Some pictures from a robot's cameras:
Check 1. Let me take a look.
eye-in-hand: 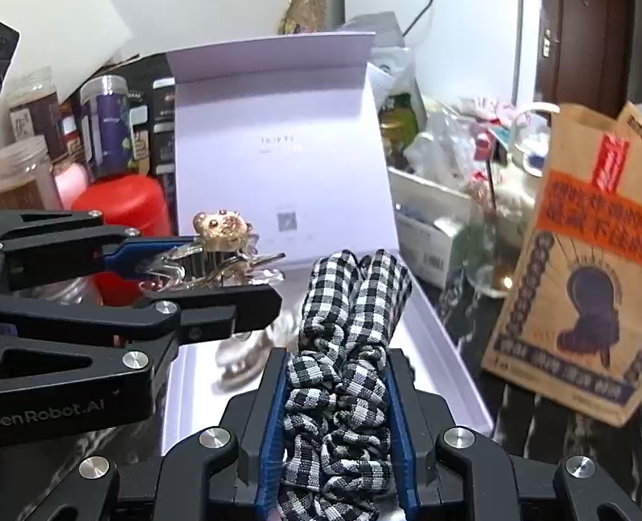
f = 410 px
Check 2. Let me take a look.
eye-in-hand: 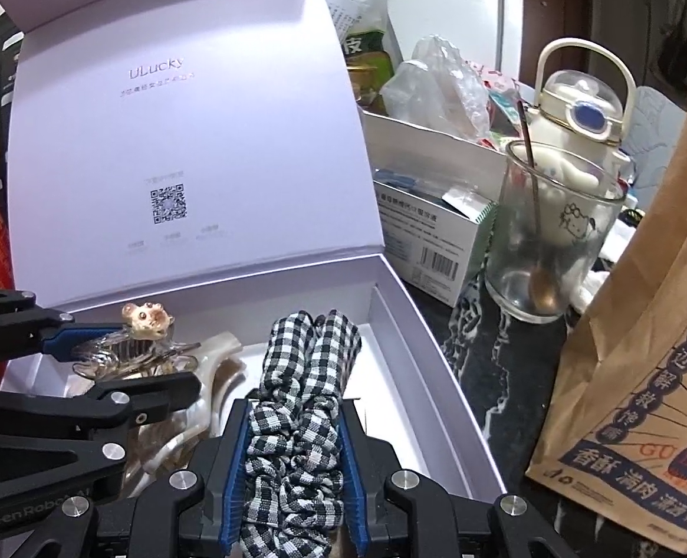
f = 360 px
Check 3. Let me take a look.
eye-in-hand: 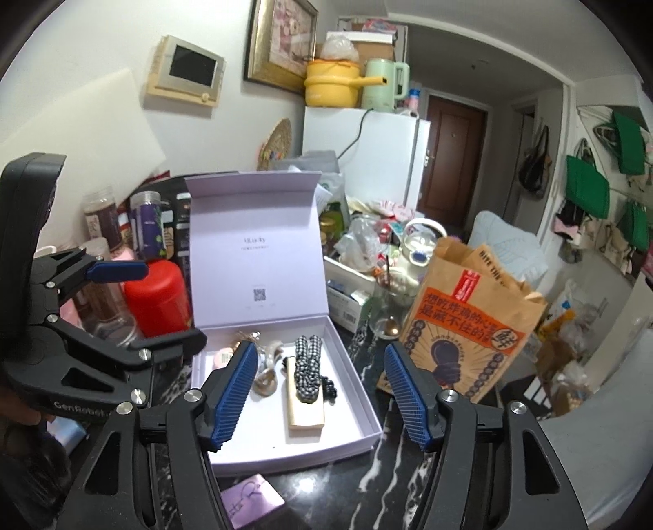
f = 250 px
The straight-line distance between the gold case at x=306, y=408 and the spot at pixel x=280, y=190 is 0.347 meters.
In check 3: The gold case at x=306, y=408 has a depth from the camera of 0.285 meters.
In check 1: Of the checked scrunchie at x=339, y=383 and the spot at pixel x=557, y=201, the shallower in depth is the checked scrunchie at x=339, y=383.
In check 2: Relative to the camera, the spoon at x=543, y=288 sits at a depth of 0.226 meters.
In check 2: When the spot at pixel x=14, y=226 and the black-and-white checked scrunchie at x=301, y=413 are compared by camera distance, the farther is the spot at pixel x=14, y=226.
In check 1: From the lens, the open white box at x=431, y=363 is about 0.337 meters away.
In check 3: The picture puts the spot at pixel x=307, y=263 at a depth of 0.418 meters.
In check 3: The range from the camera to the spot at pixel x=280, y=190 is 0.416 meters.
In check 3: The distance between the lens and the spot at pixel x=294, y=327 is 0.411 meters.
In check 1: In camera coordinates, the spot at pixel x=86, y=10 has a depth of 0.395 meters.
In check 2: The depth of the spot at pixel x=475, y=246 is 0.220 meters.
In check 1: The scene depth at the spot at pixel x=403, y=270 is 0.135 meters.
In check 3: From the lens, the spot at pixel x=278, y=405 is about 0.325 meters away.
